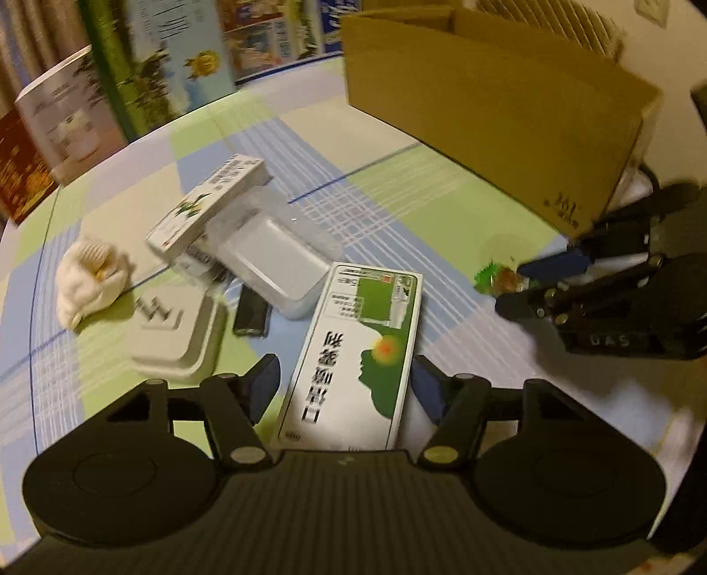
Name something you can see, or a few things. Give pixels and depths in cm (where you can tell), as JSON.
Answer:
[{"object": "white charger plug", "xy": [172, 332], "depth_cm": 18.3}, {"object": "candy", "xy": [496, 279], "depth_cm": 20.1}, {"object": "long white box", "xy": [207, 203], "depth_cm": 25.4}, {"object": "green-and-white carton", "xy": [354, 354], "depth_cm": 16.2}, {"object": "clear plastic case", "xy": [274, 265]}, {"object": "white knitted cloth", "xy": [88, 274], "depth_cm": 19.3}]

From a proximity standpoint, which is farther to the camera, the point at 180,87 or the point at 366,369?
the point at 180,87

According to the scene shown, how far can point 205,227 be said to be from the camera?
0.25 m

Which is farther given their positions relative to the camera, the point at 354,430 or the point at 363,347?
the point at 363,347

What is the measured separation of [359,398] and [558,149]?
22.2 centimetres

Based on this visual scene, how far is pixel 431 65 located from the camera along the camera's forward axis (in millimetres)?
247

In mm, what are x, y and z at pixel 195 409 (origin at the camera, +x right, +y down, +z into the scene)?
(-45, 39, 88)

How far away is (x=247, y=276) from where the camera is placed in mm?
209

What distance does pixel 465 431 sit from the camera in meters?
0.07

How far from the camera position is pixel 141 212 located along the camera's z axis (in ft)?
0.99

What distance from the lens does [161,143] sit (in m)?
0.39

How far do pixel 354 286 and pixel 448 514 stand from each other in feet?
0.48

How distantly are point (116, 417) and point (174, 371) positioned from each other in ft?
0.40

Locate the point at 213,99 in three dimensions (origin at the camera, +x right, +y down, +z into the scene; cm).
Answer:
(-21.8, -30.1, 45.7)

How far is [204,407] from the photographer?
0.267 ft

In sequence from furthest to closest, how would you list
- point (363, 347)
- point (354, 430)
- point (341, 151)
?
point (341, 151) → point (363, 347) → point (354, 430)

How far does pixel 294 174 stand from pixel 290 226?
0.294 ft

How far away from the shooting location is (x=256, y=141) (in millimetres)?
359
